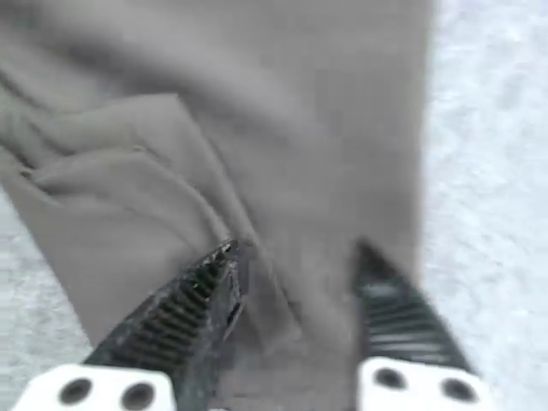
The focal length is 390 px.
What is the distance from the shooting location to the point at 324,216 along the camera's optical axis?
6.50 inches

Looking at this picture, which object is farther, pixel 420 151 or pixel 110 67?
pixel 420 151

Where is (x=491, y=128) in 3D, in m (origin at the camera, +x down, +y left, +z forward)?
(-0.031, -0.095, 0.167)

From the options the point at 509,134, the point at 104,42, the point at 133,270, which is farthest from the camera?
the point at 509,134

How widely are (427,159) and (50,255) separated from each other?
155 mm

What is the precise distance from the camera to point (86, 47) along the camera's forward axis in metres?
0.12

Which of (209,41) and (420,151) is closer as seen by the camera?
(209,41)

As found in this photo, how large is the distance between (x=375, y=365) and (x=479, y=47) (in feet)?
0.44

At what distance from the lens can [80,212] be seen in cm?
13.8

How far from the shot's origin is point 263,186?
155 millimetres

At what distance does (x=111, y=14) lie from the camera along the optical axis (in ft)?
0.40

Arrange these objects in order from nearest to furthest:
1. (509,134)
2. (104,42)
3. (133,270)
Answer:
(104,42), (133,270), (509,134)

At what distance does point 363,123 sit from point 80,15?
10.4 cm

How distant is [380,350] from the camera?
3.26 inches

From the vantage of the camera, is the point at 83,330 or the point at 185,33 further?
the point at 83,330

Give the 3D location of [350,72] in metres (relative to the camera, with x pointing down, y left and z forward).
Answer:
(-0.047, -0.030, 0.144)

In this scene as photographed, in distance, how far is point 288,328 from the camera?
0.18 meters

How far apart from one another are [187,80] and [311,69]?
0.04 metres

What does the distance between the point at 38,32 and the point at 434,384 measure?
0.464 ft

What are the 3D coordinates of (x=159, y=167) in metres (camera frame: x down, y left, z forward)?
(-0.012, 0.037, 0.134)

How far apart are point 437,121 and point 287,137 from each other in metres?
0.06

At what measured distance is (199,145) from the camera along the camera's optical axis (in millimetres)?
137

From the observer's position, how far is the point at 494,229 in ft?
0.63
